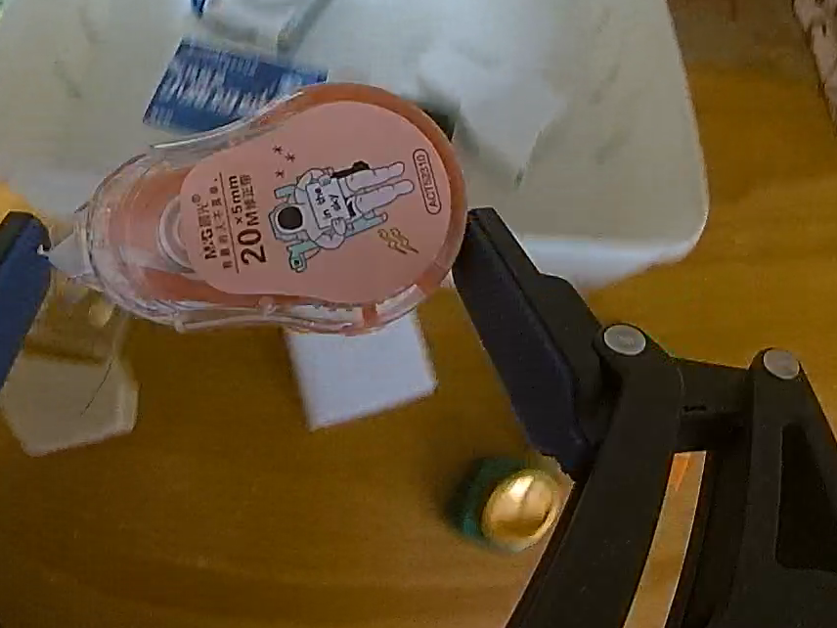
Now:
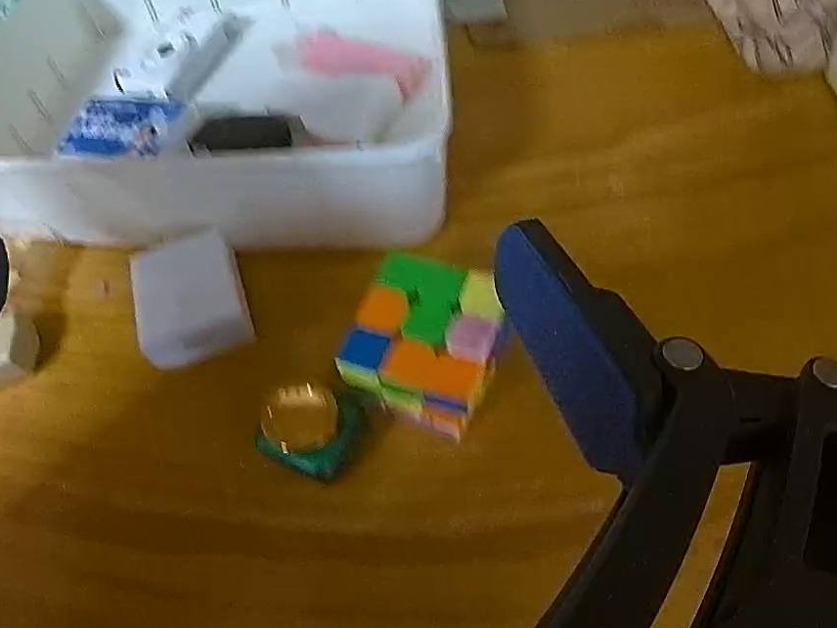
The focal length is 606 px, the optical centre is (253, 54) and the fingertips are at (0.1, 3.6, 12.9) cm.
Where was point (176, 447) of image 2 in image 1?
[335, 514]
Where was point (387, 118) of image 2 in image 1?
[551, 135]
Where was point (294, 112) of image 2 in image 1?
[451, 103]
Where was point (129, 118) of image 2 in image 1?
[241, 81]
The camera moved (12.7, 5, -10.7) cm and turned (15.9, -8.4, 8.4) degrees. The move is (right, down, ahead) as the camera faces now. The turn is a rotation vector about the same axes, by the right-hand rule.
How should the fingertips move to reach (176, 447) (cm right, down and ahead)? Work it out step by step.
Same point in image 1: (335, 514)
Lens distortion: too large to triangulate
Depth ≈ 23.8 cm
Right of the camera ≈ -3.6 cm
Down from the camera ≈ 18.3 cm
From the fingertips = (right, down, depth) − fingertips = (-3.6, 18.3, 23.8) − (0.1, 3.6, 12.9) = (-3.7, 14.7, 10.9) cm
Between the fingers? no
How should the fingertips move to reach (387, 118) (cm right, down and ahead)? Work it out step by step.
Same point in image 1: (551, 135)
Lens distortion: too large to triangulate
Depth ≈ 34.1 cm
Right of the camera ≈ 7.7 cm
Down from the camera ≈ 3.7 cm
From the fingertips = (right, down, depth) − fingertips = (7.7, 3.7, 34.1) − (0.1, 3.6, 12.9) = (7.6, 0.1, 21.2) cm
Between the fingers? no
